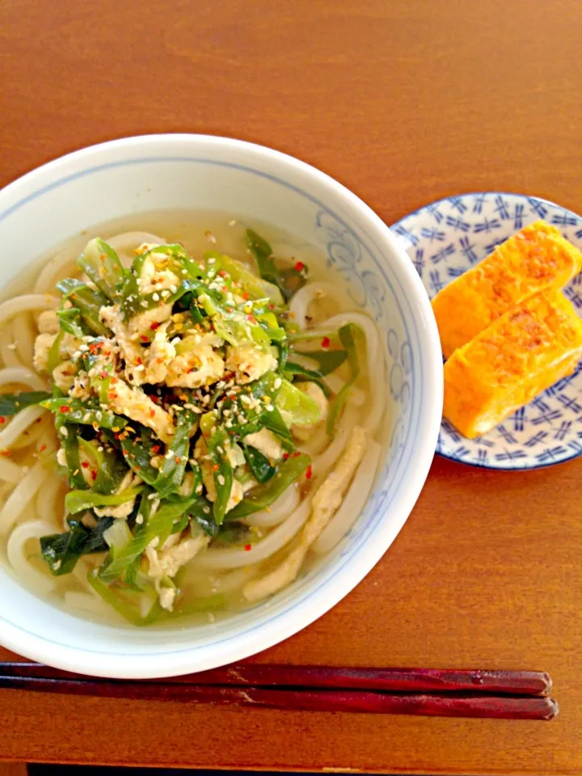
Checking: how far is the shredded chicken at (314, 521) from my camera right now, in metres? 0.356
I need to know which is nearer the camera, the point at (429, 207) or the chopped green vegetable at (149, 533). chopped green vegetable at (149, 533)
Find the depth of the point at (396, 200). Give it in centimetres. 42.8
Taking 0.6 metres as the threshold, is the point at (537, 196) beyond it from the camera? no
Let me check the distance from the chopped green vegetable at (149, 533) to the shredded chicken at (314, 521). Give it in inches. 2.4
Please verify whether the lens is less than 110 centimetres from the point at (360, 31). yes
